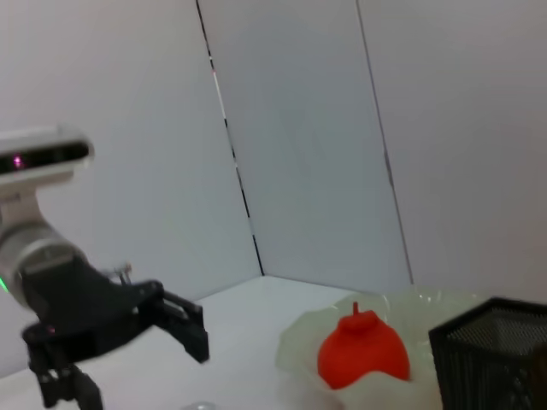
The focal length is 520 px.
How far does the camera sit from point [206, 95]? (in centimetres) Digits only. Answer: 98.9
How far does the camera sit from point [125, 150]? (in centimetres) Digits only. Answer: 91.1
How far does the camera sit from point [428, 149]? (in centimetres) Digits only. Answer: 62.1
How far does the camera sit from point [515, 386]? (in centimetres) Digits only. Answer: 30.3
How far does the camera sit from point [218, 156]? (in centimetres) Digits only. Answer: 100.4
